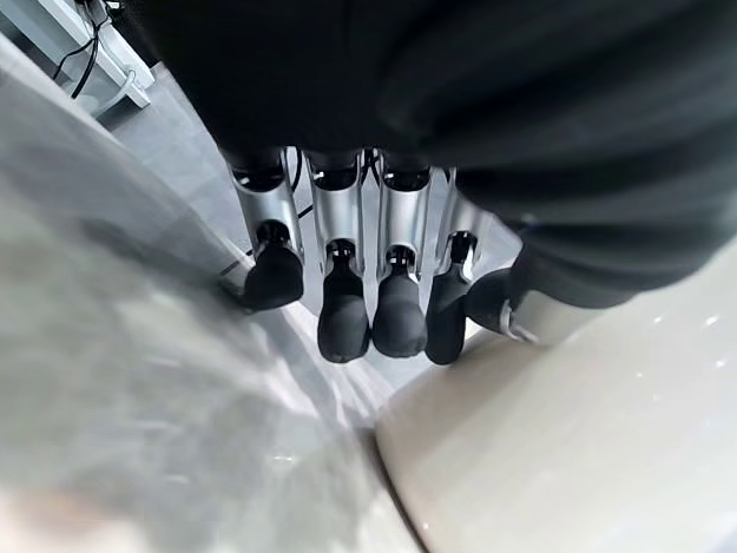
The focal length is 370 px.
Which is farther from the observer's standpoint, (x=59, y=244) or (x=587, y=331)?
(x=587, y=331)

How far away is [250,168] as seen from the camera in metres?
0.117

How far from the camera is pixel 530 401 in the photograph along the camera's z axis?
10.9cm

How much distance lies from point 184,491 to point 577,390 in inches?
4.03

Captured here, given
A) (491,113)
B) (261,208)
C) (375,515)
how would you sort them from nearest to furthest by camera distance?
(491,113) < (375,515) < (261,208)

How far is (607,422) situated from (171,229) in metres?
0.148

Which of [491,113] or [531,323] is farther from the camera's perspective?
[531,323]

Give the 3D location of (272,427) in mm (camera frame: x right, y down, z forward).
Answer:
(-21, 34, 81)

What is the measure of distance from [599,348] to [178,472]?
0.105 meters

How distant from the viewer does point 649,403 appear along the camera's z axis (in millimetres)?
104

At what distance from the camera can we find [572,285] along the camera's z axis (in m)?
0.079

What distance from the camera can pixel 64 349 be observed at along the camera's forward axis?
49 mm

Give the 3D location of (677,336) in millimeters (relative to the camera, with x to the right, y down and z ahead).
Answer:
(86, 17, 100)

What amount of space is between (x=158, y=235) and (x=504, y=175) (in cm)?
9.6

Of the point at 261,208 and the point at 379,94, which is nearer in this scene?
the point at 379,94

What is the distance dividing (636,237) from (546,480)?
0.068 metres

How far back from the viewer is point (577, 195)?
0.059 m

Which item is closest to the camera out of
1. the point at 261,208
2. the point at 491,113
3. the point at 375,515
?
the point at 491,113

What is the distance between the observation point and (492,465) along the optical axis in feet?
0.311

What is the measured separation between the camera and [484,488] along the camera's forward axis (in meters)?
0.093

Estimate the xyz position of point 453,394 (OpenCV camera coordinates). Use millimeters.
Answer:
(29, 40, 121)

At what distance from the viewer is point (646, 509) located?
0.345ft

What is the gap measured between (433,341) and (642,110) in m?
0.095
